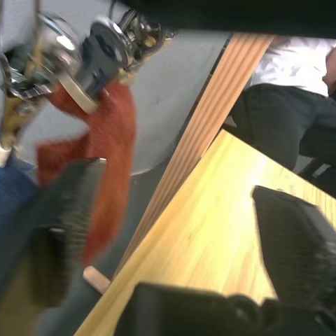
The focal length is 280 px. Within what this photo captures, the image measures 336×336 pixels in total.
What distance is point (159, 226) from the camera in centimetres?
30.0

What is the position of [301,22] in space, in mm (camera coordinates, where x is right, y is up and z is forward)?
(40, 43, 82)

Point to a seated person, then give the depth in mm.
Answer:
(302,84), 1032 mm

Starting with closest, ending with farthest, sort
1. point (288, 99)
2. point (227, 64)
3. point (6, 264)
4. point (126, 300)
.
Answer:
1. point (6, 264)
2. point (126, 300)
3. point (227, 64)
4. point (288, 99)

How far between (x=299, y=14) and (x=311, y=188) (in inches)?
15.66

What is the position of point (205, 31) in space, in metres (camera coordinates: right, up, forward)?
(0.013, 0.048, 0.096)

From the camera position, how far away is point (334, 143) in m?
1.057

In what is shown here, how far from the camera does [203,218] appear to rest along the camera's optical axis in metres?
0.322

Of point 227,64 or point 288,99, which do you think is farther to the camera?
point 288,99

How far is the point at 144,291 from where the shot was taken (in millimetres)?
46

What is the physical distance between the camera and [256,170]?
41.8 centimetres

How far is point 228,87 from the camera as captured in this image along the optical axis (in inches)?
14.15

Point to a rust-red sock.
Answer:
(108, 140)

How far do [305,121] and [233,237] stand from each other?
0.853m

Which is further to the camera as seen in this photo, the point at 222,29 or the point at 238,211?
the point at 238,211

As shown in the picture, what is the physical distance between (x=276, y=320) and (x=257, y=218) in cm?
5.8

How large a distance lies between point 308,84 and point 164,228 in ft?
3.228

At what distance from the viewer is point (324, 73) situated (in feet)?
3.449

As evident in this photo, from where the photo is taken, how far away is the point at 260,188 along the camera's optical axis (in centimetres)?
10.9
